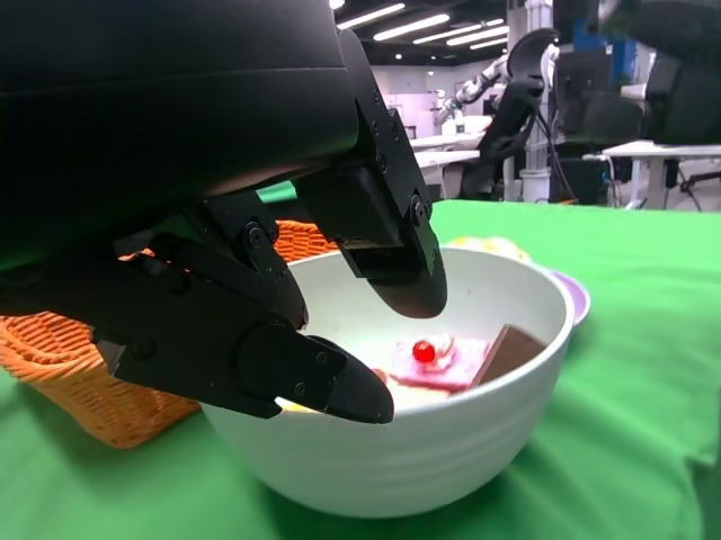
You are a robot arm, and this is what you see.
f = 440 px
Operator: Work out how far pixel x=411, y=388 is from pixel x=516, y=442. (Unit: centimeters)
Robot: 9.7 cm.
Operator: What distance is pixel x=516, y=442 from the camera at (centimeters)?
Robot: 18.2 cm.
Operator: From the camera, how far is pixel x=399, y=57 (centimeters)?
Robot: 564.0 cm.
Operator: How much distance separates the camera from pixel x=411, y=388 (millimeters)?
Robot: 272 mm.
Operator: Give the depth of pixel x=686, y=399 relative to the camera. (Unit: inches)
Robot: 10.7 in.
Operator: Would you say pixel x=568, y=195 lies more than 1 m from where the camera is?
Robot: Yes.
